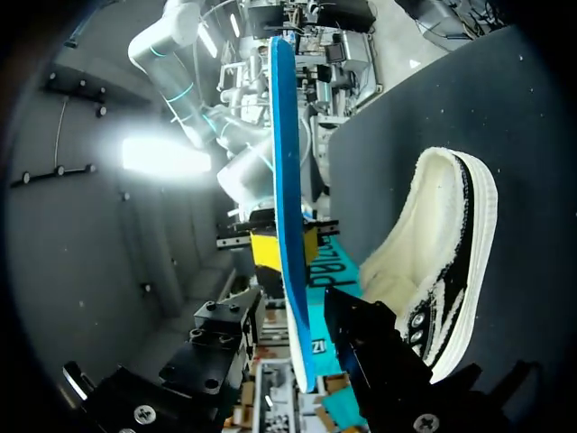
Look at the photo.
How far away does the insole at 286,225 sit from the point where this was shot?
around 3.0 in
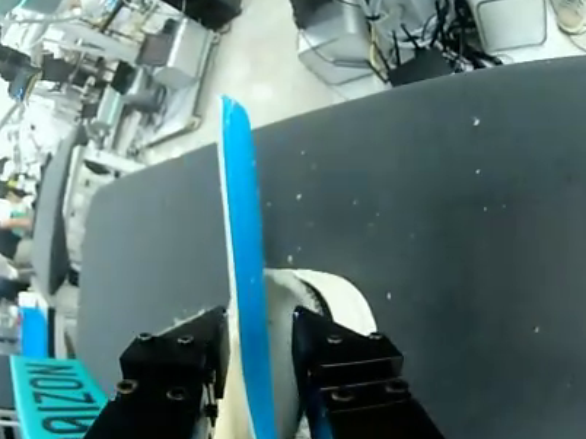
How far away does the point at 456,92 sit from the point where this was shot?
around 6.1 in
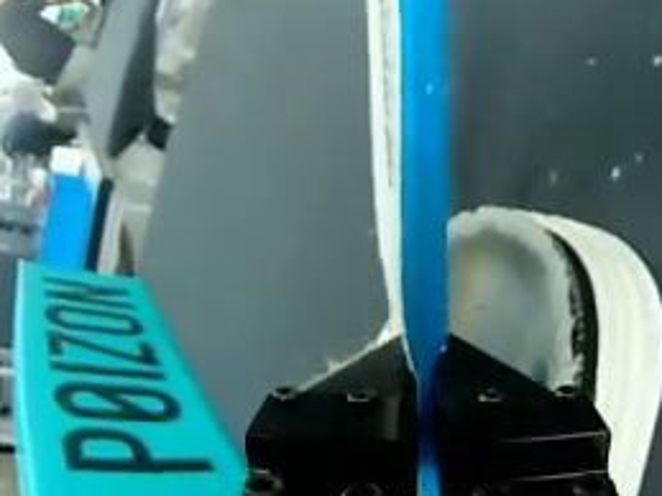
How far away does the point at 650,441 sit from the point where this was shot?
around 5.6 in
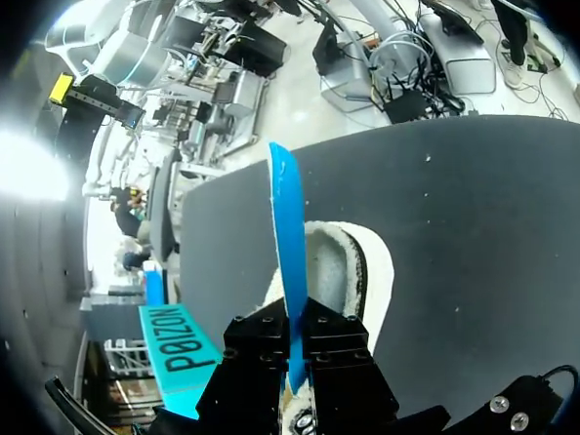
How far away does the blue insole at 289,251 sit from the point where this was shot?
around 3.6 in
